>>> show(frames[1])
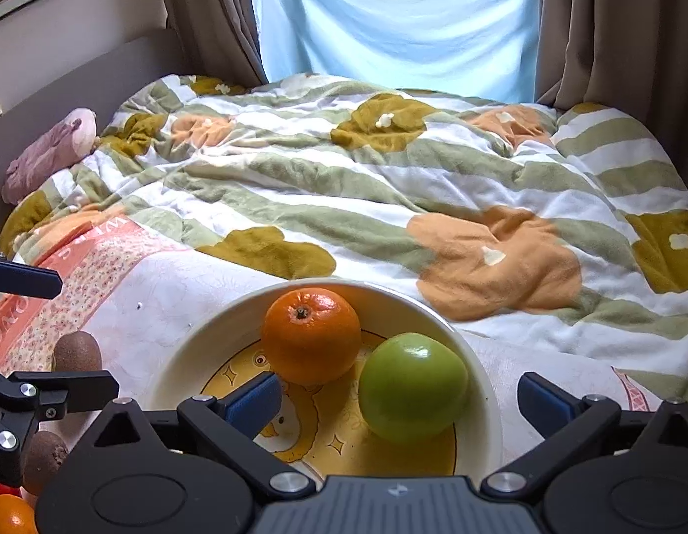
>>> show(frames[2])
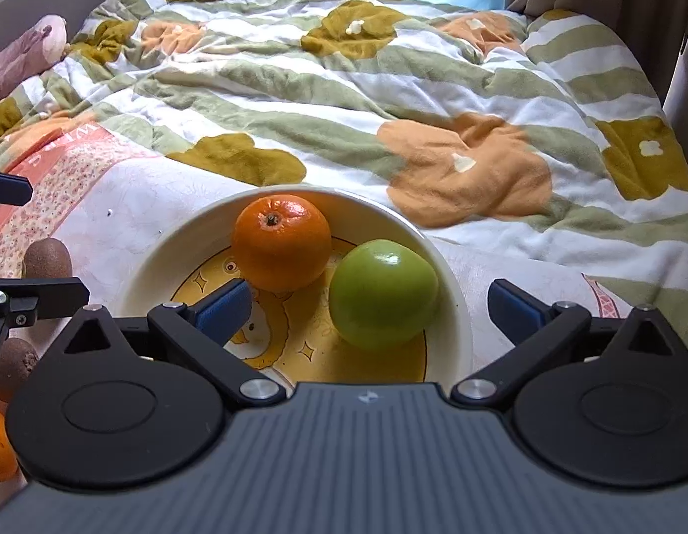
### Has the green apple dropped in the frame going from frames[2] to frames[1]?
Yes

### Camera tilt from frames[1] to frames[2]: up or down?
Down

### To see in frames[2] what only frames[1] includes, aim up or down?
Up

